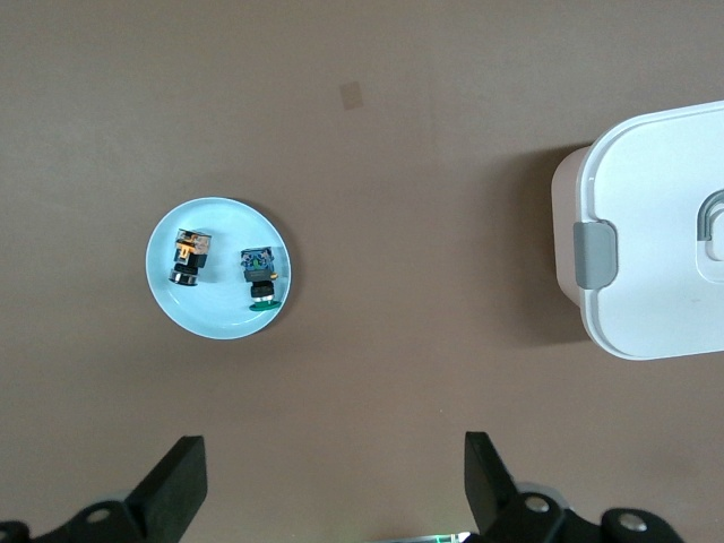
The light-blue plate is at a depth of 58cm.
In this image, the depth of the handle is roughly 40cm.
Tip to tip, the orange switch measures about 7cm.
